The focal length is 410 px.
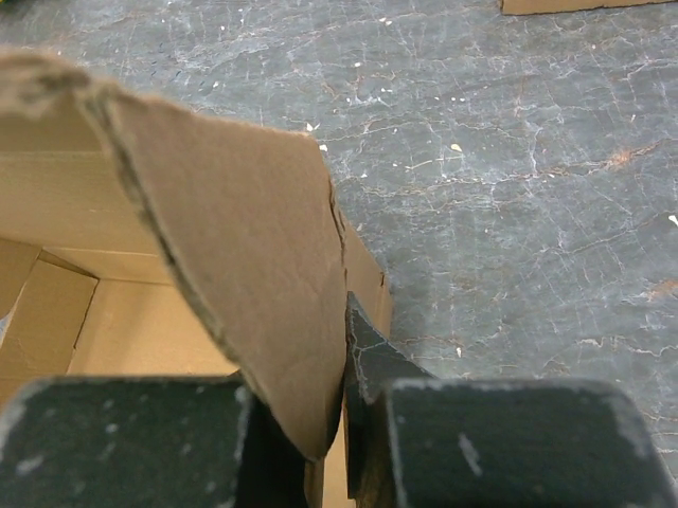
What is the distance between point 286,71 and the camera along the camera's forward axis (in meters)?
0.39

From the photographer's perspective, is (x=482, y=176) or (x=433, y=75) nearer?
(x=482, y=176)

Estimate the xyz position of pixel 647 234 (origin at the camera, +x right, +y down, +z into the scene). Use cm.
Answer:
(21.8, -1.5, 28.9)

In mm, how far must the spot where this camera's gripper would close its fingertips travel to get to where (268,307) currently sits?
86

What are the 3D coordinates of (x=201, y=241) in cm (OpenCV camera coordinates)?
(-1.7, -0.2, 5.1)

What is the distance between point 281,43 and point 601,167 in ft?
0.99

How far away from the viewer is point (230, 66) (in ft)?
1.31

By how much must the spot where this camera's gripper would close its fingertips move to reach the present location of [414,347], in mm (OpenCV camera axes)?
(56, 49, 144)

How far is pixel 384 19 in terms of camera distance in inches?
15.08

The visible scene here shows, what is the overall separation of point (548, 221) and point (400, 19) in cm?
23.0

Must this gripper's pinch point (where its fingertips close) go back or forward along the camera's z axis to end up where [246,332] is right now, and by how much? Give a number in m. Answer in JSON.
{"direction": "back", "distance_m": 0.093}

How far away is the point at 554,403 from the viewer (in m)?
0.03

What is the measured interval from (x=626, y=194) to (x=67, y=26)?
1.892 feet

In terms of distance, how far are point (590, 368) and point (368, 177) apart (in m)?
0.21

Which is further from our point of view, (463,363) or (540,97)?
(540,97)

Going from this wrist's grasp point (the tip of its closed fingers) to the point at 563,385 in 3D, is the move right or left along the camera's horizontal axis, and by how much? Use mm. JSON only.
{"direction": "right", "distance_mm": 20}

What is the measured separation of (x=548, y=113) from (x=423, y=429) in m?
0.36

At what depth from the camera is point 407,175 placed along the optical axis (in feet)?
1.09

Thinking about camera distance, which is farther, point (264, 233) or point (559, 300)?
point (559, 300)

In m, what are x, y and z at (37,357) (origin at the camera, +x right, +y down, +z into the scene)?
(-0.216, 0.073, 0.294)

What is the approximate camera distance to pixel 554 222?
30.2 centimetres

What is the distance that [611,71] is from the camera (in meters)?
0.33

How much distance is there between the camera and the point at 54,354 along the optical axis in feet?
0.99

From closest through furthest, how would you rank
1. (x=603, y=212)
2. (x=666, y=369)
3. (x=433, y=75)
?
(x=666, y=369) → (x=603, y=212) → (x=433, y=75)

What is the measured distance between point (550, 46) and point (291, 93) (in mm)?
226

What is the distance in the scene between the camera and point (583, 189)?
306 millimetres

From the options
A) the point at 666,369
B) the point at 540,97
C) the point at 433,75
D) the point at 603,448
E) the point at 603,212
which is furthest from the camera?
the point at 433,75
